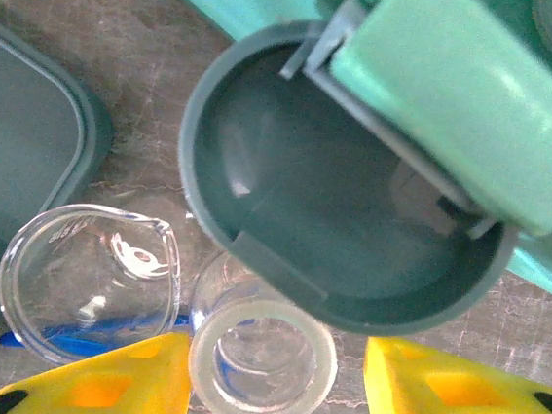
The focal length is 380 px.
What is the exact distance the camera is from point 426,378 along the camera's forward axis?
69mm

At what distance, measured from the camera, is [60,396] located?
0.209 ft

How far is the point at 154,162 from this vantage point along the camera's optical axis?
157 millimetres

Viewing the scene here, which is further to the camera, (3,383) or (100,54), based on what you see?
(3,383)

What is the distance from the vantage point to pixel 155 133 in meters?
0.155

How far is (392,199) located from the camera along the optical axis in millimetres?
58

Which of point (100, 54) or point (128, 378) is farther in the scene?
point (100, 54)

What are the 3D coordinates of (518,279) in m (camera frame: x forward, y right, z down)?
(0.171, 0.111, 0.033)

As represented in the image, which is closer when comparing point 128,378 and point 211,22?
point 128,378

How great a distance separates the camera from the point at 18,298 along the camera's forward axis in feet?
0.347

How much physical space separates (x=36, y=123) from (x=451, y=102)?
163mm

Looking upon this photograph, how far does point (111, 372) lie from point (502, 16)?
0.589 feet

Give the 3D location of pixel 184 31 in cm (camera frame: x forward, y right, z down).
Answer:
(14.9, -3.6, -6.9)

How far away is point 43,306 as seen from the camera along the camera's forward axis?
16.6cm

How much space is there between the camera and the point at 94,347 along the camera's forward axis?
0.552 ft

